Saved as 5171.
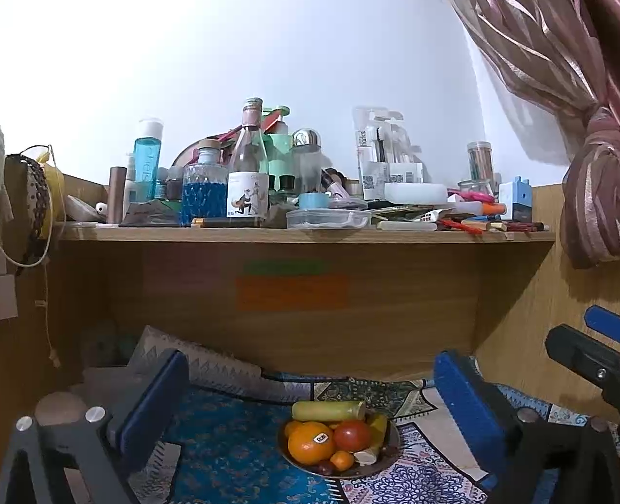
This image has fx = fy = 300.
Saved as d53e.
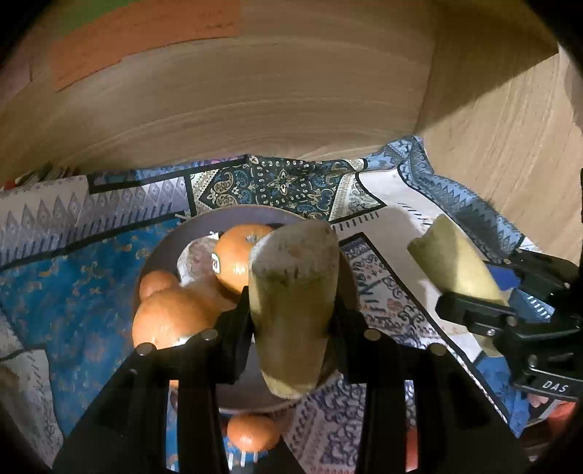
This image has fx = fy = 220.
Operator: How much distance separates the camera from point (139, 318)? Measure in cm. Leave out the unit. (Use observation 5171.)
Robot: 48.9
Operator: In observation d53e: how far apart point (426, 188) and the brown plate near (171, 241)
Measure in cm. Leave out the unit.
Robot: 39.5
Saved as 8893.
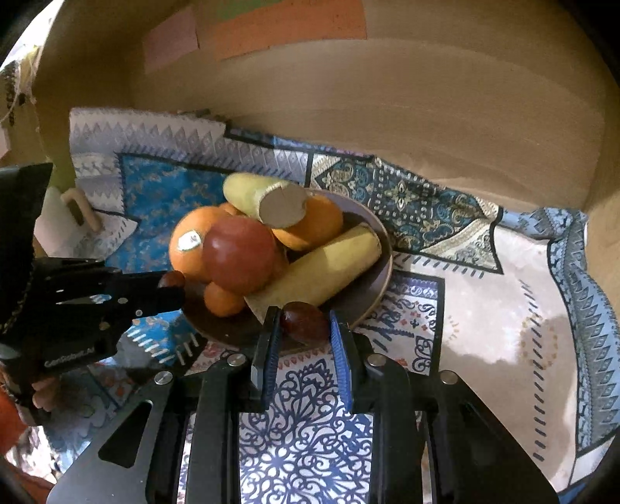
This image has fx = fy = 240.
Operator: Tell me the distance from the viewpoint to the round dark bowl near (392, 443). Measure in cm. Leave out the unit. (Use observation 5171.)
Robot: 37.8
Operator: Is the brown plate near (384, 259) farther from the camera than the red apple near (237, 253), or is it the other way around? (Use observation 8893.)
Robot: brown plate
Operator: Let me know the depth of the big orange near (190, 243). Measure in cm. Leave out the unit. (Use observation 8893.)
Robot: 15.9
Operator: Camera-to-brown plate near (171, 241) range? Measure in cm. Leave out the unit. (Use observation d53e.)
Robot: 19.9
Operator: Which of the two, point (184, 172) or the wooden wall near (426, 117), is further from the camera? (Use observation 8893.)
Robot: point (184, 172)
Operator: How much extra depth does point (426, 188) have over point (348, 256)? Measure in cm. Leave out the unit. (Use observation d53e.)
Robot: 11.7
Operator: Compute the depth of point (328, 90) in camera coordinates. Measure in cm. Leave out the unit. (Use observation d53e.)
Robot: 23.6
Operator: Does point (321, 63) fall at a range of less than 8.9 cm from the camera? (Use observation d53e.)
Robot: no
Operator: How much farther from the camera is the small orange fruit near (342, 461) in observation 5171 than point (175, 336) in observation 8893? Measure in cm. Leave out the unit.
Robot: 15.6
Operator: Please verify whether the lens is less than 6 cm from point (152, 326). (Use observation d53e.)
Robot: no
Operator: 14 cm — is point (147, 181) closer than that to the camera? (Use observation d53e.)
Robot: no
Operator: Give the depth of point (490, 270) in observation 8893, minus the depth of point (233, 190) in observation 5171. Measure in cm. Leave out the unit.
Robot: -15.0
